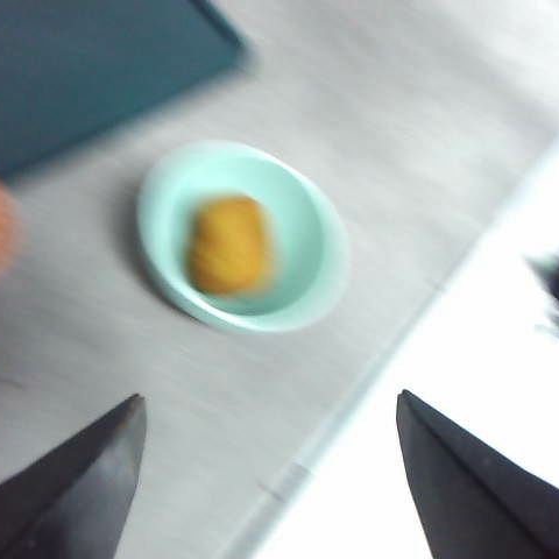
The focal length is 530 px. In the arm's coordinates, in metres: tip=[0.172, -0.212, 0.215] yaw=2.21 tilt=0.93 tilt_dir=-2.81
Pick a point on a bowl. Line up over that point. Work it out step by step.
Bowl: pixel (328, 249)
Going straight down, the gripper lands at: (138, 506)
Error right in the image ~ 0.094 m
Error up in the image ~ 0.150 m
Image right, in the arm's axes = (cos(yaw), sin(yaw)) = (cos(2.21), sin(2.21)) = (-0.597, 0.803)
Image up, in the arm's axes = (-sin(yaw), cos(yaw)) = (-0.803, -0.597)
Move = error right * image right + error up * image up = 0.094 * (-0.597, 0.803) + 0.150 * (-0.803, -0.597) = (-0.177, -0.014) m
Goal = tip + move = (0.172, -0.212) + (-0.177, -0.014) = (-0.005, -0.226) m
Length of the move = sqrt((-0.177)**2 + (-0.014)**2) = 0.178 m
Lined up already (within 0.02 m)? 0.178 >= 0.02, so no
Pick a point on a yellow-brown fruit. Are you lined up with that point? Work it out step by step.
Yellow-brown fruit: pixel (231, 243)
Going straight down, the gripper lands at: (138, 506)
Error right in the image ~ 0.029 m
Error up in the image ~ 0.140 m
Image right, in the arm's axes = (cos(yaw), sin(yaw)) = (cos(2.21), sin(2.21)) = (-0.597, 0.803)
Image up, in the arm's axes = (-sin(yaw), cos(yaw)) = (-0.803, -0.597)
Move = error right * image right + error up * image up = 0.029 * (-0.597, 0.803) + 0.140 * (-0.803, -0.597) = (-0.130, -0.060) m
Goal = tip + move = (0.172, -0.212) + (-0.130, -0.060) = (0.042, -0.272) m
Length of the move = sqrt((-0.130)**2 + (-0.060)**2) = 0.143 m
Lined up (within 0.02 m)? 0.143 >= 0.02, so no
